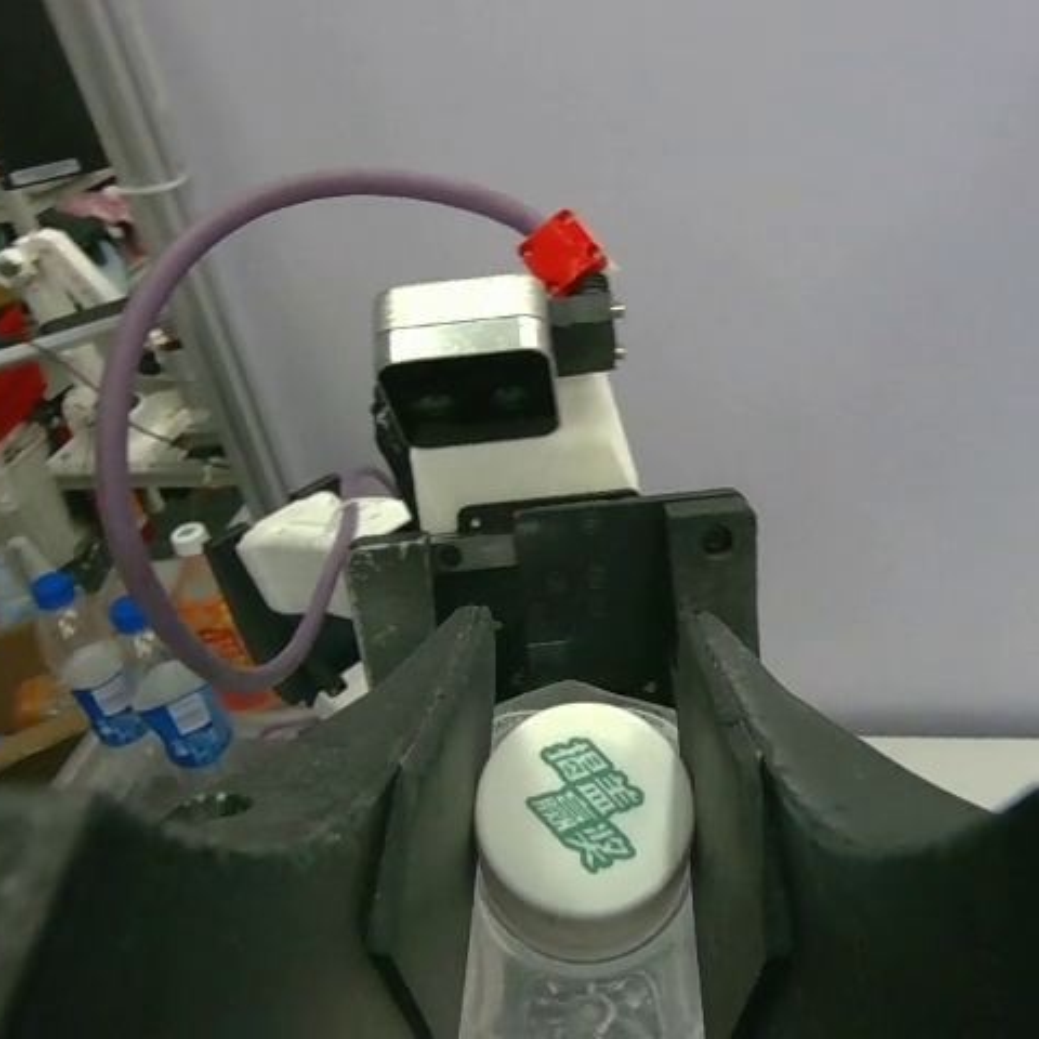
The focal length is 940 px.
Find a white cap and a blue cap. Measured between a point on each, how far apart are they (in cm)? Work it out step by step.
White cap: pixel (581, 788), depth ≈ 12.2 cm
Blue cap: pixel (53, 589), depth ≈ 77.7 cm
Offset in the image plane ≈ 45.6 cm
Depth offset = 77.7 - 12.2 = 65.5 cm
Distance = sqrt(offset in the image plane^2 + depth offset^2) = sqrt(45.6^2 + 65.5^2) = 79.8 cm
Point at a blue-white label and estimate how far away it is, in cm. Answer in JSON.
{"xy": [187, 724], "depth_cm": 80.5}
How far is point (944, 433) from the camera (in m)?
0.67
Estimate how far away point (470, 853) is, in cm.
11.9
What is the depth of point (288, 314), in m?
0.69
